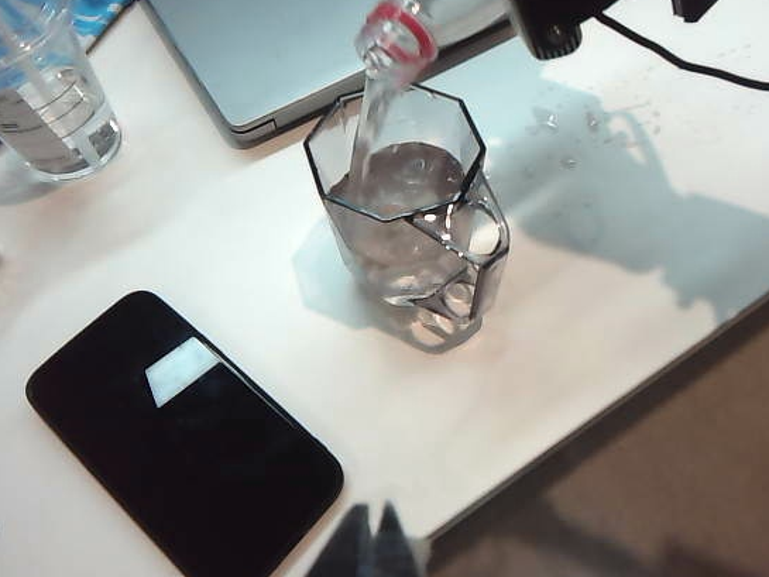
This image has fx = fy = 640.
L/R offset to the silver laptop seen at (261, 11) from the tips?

left 0.117 metres

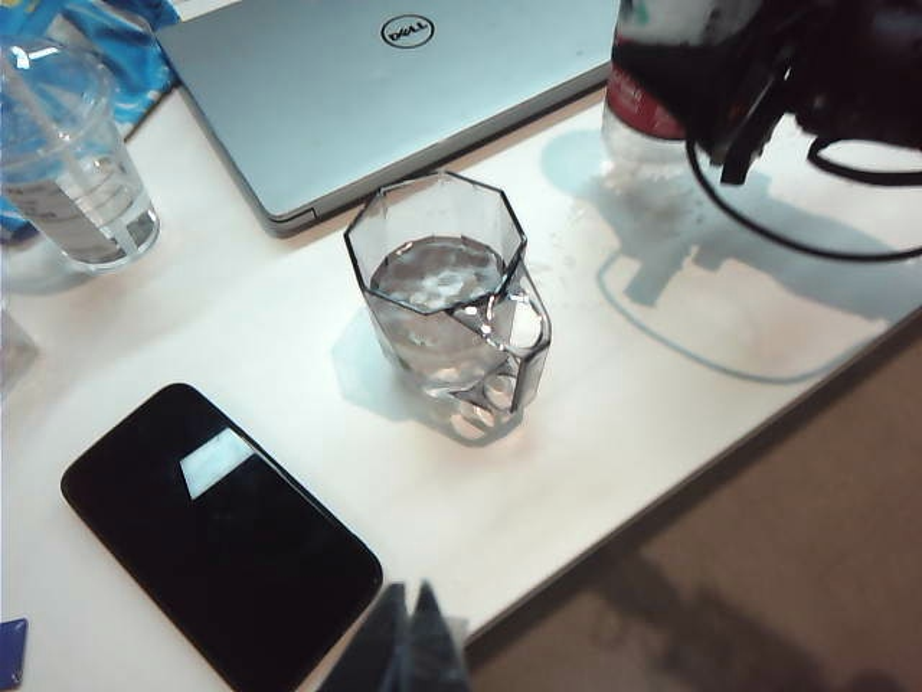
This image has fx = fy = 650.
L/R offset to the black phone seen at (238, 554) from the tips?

left 0.105 metres

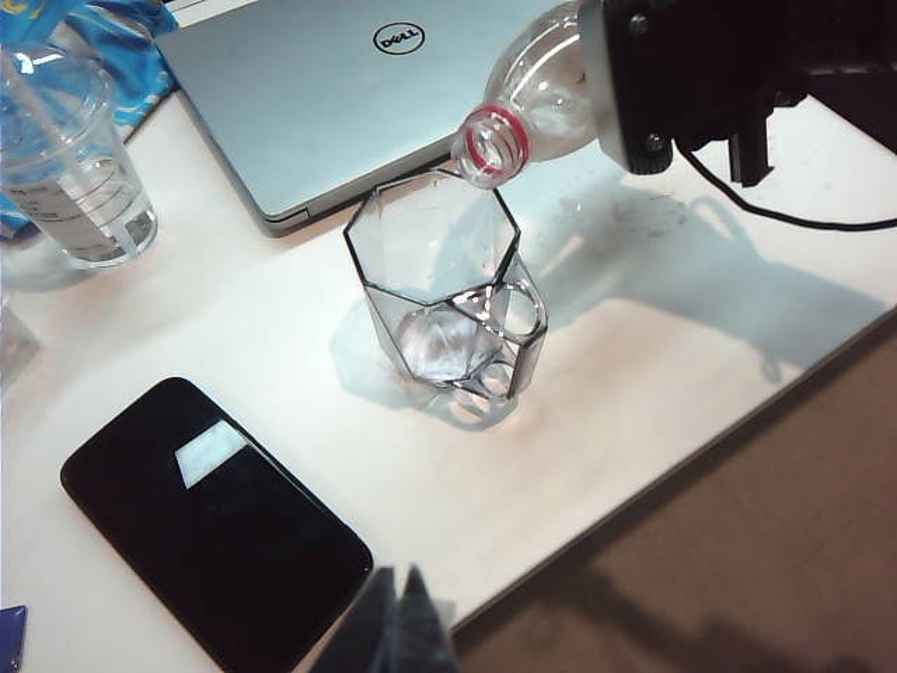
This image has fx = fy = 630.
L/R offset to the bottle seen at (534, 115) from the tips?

right 0.040 metres

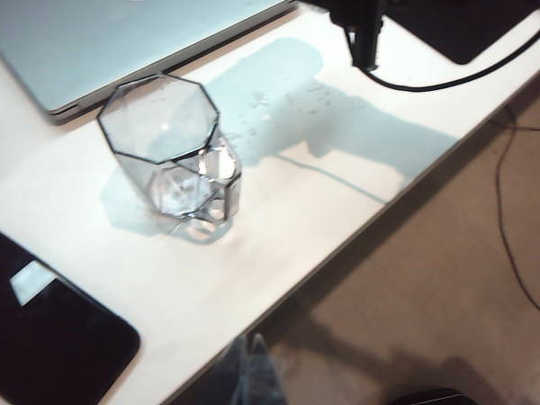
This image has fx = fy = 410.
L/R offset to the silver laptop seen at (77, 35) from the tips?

left 0.215 metres

